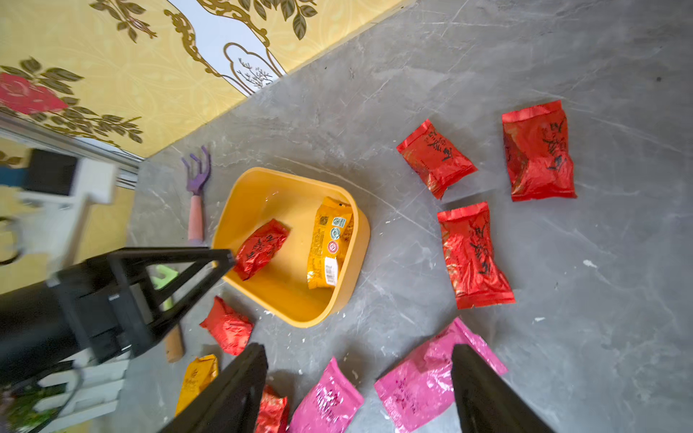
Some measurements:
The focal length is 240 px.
(1) Does the crinkly red tea bag @ (535, 127) lie within pixel columns width / 2 to width?
Solution: yes
(2) Which vertical edge of the picture, left or right, is nearest to the crinkly red tea bag @ (535, 127)?
Solution: right
